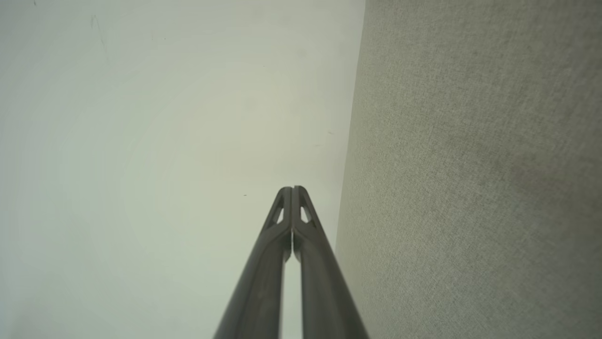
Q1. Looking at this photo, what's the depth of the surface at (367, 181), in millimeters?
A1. 333 mm

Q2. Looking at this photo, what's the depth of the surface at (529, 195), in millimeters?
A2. 115 mm

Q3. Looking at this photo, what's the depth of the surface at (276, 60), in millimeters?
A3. 512 mm

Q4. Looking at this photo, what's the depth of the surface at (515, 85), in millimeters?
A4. 120 mm

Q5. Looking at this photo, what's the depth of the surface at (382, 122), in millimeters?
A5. 284 mm

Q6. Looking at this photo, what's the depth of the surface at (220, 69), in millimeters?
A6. 500 mm

